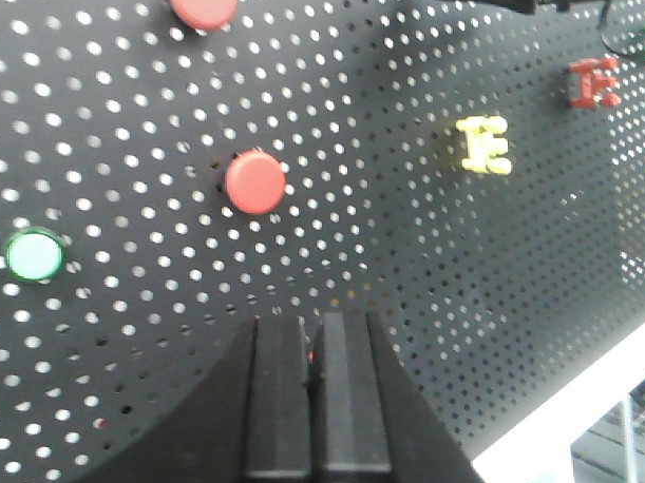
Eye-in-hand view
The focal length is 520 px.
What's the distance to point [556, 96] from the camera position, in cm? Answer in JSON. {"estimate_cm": 50.3}
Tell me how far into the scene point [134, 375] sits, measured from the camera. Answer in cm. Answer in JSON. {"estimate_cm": 31.8}
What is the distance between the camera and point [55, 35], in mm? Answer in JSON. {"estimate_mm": 270}
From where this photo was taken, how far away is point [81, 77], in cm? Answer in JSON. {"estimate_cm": 27.9}
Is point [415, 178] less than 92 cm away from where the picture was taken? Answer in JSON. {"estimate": true}
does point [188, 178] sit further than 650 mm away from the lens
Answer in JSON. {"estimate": false}
